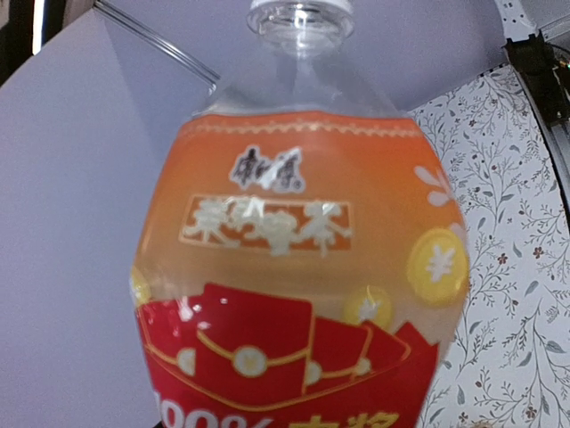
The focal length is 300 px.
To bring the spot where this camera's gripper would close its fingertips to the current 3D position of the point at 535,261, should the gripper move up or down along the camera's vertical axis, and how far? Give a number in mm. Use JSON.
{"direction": "down", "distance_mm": 27}

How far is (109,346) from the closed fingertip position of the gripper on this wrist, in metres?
0.638

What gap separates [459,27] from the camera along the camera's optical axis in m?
0.568

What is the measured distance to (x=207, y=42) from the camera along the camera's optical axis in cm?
80.4

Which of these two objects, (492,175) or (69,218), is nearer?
(492,175)

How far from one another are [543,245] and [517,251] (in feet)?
0.156

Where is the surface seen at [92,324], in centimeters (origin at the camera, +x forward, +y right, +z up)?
(53.7, -41.1, -24.5)

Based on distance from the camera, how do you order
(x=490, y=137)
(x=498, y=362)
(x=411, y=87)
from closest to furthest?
(x=498, y=362) < (x=490, y=137) < (x=411, y=87)

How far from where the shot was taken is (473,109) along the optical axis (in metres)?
0.582

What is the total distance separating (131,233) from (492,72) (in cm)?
95.6

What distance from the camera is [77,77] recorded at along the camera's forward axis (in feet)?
2.068

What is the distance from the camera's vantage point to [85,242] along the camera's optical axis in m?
0.576

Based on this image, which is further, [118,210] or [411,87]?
[411,87]

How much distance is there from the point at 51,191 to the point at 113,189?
0.506ft

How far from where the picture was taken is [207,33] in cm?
77.5

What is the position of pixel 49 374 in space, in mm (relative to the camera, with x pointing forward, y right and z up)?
(442, -488, -343)

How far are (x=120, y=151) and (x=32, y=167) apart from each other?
0.229 metres

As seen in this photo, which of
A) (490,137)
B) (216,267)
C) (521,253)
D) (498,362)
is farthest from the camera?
(490,137)

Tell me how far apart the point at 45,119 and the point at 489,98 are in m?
1.048

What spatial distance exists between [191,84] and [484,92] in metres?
0.820

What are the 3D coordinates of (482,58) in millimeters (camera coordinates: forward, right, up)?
(611, 525, 398)

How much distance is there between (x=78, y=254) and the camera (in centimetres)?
55.9

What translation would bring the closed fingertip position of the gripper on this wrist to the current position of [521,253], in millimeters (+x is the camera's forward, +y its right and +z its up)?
(281, 377, -17)

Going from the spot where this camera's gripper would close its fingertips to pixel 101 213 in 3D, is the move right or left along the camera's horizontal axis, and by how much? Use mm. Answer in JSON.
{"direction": "left", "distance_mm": 415}

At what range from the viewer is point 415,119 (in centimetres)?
73.5

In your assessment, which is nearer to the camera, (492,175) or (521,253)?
(521,253)

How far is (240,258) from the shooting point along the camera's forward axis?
4.0 centimetres
